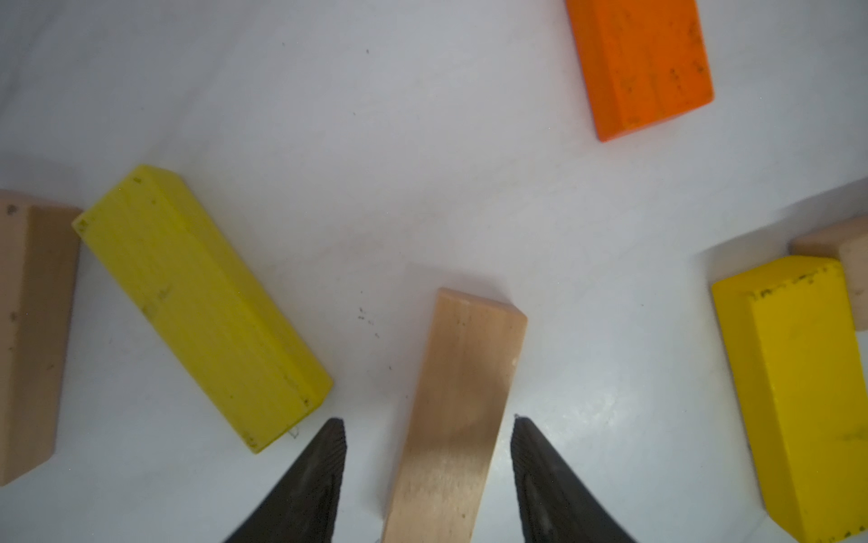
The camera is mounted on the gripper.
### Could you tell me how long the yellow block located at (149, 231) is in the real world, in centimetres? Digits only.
8.6

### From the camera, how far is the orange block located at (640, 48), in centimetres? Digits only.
8.8

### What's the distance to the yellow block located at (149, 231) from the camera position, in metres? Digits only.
0.092

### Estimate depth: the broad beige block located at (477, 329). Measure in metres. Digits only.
0.095

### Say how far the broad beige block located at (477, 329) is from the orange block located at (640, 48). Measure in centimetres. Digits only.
9.0

